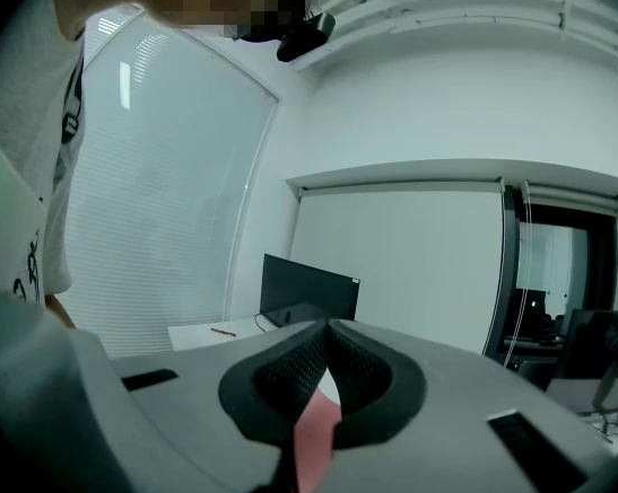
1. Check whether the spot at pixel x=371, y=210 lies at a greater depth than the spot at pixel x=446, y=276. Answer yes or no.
yes
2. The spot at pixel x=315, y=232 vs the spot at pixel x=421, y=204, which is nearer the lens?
the spot at pixel x=421, y=204
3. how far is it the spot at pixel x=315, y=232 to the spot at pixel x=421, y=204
71.0 centimetres
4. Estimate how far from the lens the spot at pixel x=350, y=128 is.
98.2 centimetres
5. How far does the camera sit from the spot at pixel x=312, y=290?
73.1 centimetres
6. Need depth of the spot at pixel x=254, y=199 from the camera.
119.1 centimetres
